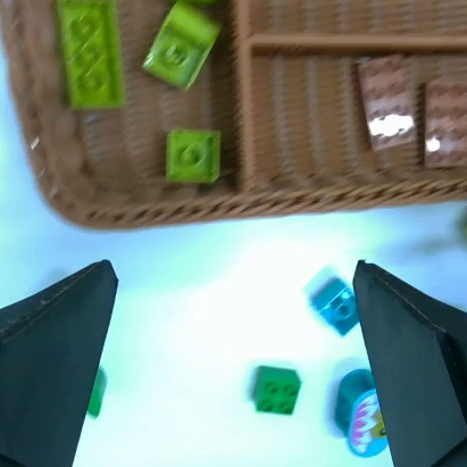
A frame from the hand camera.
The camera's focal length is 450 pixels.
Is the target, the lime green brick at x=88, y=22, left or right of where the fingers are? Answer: Left, I think.
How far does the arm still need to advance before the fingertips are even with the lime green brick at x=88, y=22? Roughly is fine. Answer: Still 7 inches.
